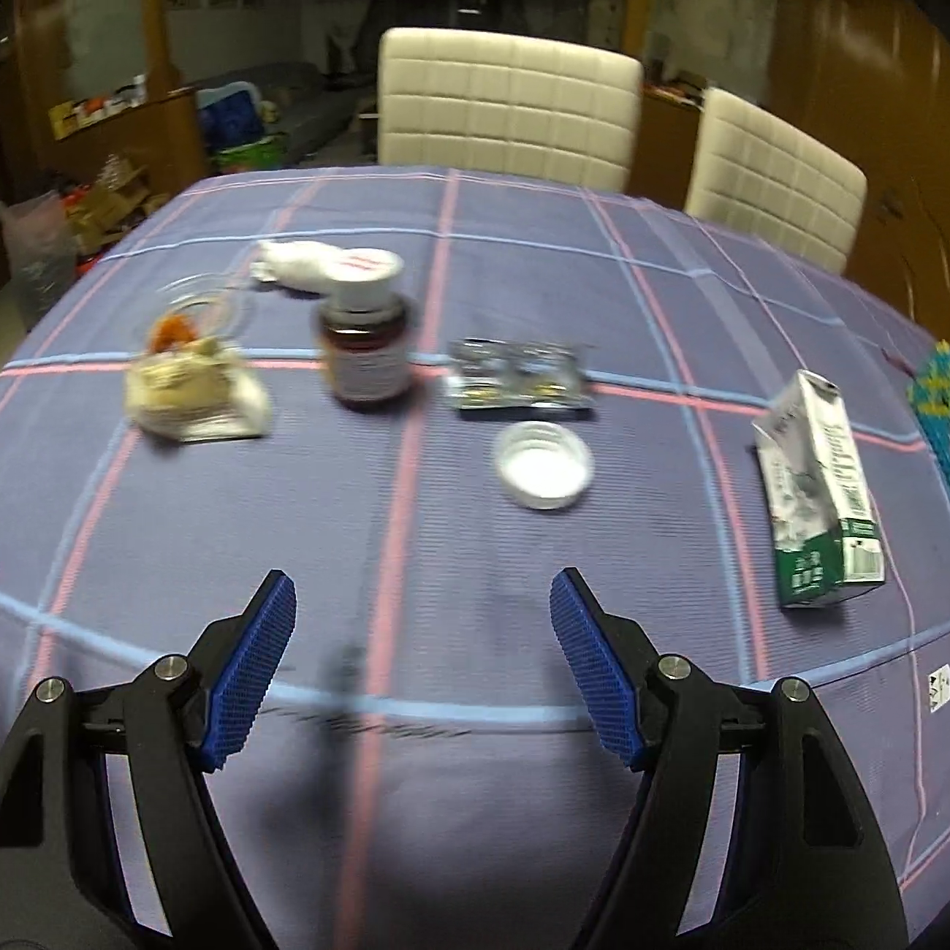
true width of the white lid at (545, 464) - 4.5 cm
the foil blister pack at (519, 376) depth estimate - 22.8 cm
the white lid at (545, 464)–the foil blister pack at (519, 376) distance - 5.8 cm
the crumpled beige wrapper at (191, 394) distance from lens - 18.7 cm
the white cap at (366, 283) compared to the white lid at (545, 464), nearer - the white cap
